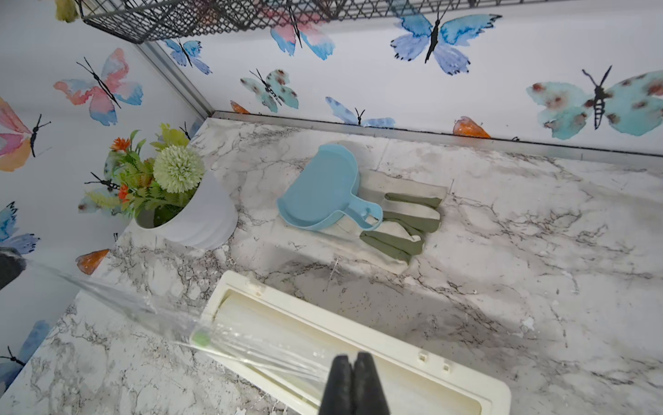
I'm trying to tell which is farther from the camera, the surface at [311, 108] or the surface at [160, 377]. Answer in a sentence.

Between the surface at [160, 377] and the surface at [311, 108], the one that lies farther from the camera is the surface at [311, 108].

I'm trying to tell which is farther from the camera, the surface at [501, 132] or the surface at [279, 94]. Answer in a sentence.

Between the surface at [279, 94] and the surface at [501, 132], the one that lies farther from the camera is the surface at [279, 94].

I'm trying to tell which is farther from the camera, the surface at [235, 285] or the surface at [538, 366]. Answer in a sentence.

Between the surface at [538, 366] and the surface at [235, 285], the one that lies farther from the camera is the surface at [235, 285].

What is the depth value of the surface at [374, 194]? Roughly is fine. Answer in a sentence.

The distance from the camera to the surface at [374, 194] is 472 mm.

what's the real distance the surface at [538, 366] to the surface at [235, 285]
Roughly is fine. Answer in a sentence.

The straight-line distance between the surface at [538, 366] and the surface at [235, 285] is 342 mm.

